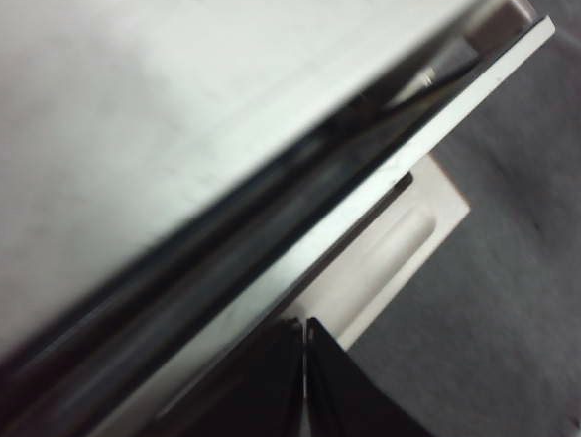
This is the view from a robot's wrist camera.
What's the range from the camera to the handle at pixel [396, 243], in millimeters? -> approx. 134 mm
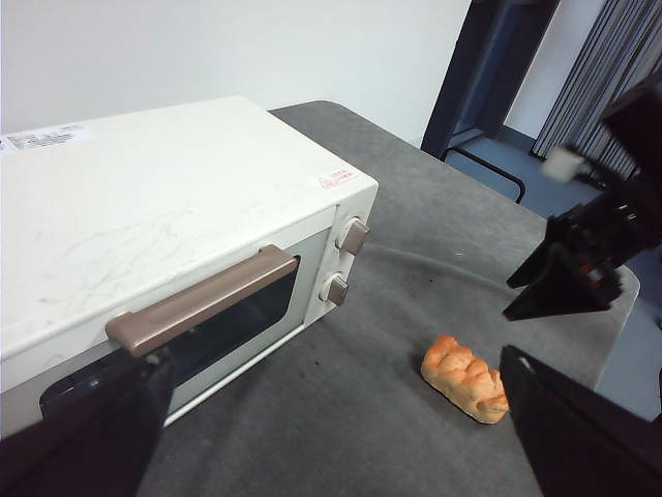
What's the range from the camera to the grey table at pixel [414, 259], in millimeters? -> approx. 739 mm
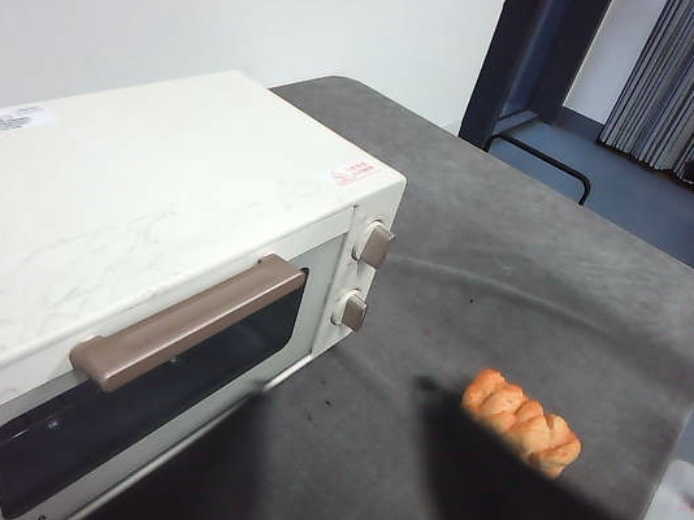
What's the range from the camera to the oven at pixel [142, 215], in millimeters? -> approx. 349 mm
